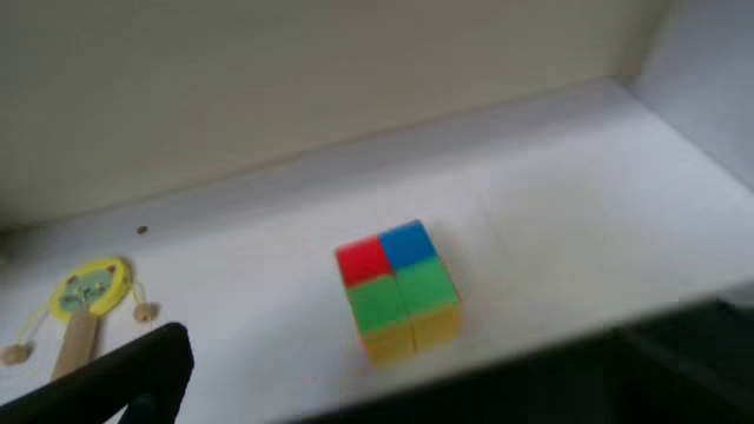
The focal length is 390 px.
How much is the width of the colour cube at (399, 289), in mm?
51 millimetres.
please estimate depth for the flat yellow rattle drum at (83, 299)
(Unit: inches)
10.3 inches.
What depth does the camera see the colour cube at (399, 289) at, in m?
0.191 metres.
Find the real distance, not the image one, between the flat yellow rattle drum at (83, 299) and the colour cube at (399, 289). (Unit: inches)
8.8 inches.
